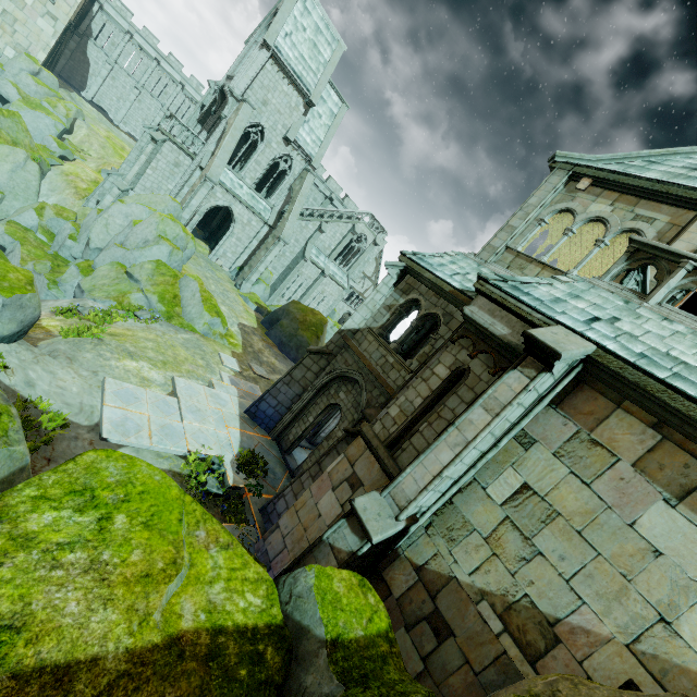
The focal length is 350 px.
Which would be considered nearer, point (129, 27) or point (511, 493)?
point (511, 493)

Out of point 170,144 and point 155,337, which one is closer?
point 155,337

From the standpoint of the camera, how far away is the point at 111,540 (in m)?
2.57

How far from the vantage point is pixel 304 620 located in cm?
302

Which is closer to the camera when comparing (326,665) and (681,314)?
(326,665)

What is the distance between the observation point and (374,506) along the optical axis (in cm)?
632

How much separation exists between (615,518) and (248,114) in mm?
30821

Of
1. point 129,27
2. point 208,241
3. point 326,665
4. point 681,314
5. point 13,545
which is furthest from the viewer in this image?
point 129,27

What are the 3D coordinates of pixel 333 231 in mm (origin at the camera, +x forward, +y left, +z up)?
(37062, 1564, 12451)

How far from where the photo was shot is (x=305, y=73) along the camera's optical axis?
27344 mm

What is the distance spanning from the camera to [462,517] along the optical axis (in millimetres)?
6254

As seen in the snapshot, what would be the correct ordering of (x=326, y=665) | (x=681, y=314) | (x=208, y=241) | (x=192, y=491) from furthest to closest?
1. (x=208, y=241)
2. (x=192, y=491)
3. (x=681, y=314)
4. (x=326, y=665)

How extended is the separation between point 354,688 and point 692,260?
8.45 meters

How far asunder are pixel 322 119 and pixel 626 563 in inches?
1401

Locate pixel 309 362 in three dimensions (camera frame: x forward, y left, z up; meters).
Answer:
(13.04, 1.45, -0.51)

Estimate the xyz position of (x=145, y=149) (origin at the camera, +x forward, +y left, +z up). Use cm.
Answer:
(2578, 1503, 1470)

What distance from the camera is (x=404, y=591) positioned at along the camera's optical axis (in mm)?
6340

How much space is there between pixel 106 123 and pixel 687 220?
209 ft

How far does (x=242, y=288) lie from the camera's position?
1163 inches

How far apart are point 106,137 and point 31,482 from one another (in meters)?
56.2

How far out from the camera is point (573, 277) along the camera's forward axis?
7.33 m

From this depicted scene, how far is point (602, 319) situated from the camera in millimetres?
6281

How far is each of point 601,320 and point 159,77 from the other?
66.6 m
